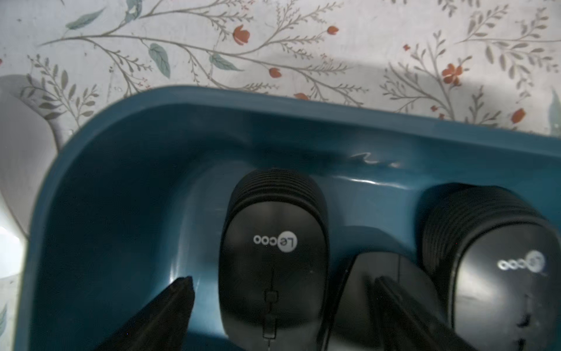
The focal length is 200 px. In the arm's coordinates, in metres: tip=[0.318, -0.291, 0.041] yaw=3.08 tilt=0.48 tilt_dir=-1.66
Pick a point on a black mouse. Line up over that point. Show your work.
Black mouse: at (273, 260)
Going straight down, the gripper lands at: (280, 285)
Error right in the image ≈ -0.004 m
Error up in the image ≈ 0.013 m
Image right, in the arm's axes = (cos(yaw), sin(yaw)) = (cos(3.08), sin(3.08)) = (-0.998, 0.062)
Image up, in the arm's axes = (-sin(yaw), cos(yaw)) = (-0.062, -0.998)
Move = error right × image right + error up × image up = -0.004 × (-0.998, 0.062) + 0.013 × (-0.062, -0.998) = (0.003, -0.013) m
Target = tip + move = (0.318, -0.291) + (0.003, -0.013) = (0.321, -0.304) m
Distance to move = √(0.003² + (-0.013)²) = 0.013 m
Already lined up (within 0.02 m)? 0.013 < 0.02, so yes
